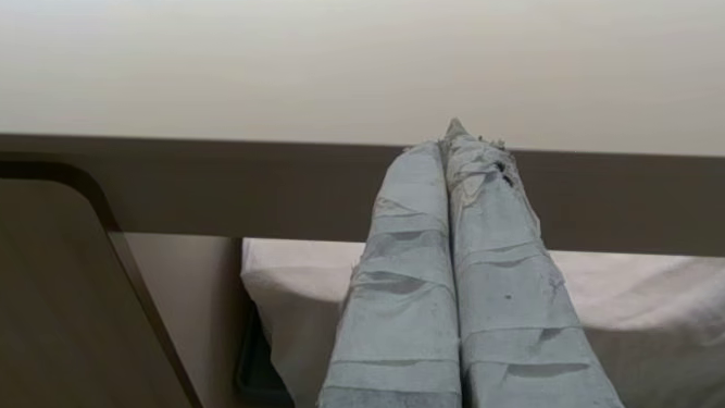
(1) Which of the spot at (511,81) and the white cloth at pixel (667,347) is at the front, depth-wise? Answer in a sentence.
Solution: The spot at (511,81) is nearer the lens.
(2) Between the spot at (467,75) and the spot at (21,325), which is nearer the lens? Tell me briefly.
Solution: The spot at (467,75), it seems.
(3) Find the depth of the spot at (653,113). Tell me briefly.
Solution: Depth: 39.6 centimeters.
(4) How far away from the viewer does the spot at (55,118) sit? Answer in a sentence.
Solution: The depth is 42.2 centimeters.
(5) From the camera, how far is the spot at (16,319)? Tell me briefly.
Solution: Depth: 57.5 centimeters.
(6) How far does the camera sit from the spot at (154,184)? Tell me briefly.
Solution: Maybe 43.7 centimeters.
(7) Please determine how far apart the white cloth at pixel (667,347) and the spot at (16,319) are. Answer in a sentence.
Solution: My estimate is 58.5 centimeters.
